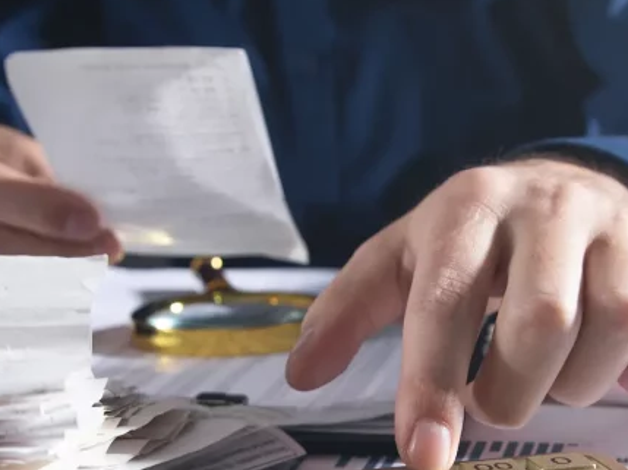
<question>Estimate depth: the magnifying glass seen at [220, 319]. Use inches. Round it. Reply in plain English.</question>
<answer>The magnifying glass seen at [220, 319] is at a depth of 29 inches.</answer>
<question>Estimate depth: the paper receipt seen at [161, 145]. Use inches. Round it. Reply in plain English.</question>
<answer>The paper receipt seen at [161, 145] is at a depth of 27 inches.</answer>
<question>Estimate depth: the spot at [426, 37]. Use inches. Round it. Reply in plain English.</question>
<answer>The spot at [426, 37] is at a depth of 37 inches.</answer>
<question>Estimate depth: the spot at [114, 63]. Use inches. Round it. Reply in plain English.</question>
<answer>The spot at [114, 63] is at a depth of 26 inches.</answer>
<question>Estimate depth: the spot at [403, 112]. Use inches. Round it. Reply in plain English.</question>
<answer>The spot at [403, 112] is at a depth of 38 inches.</answer>
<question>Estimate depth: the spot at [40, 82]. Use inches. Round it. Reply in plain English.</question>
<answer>The spot at [40, 82] is at a depth of 27 inches.</answer>
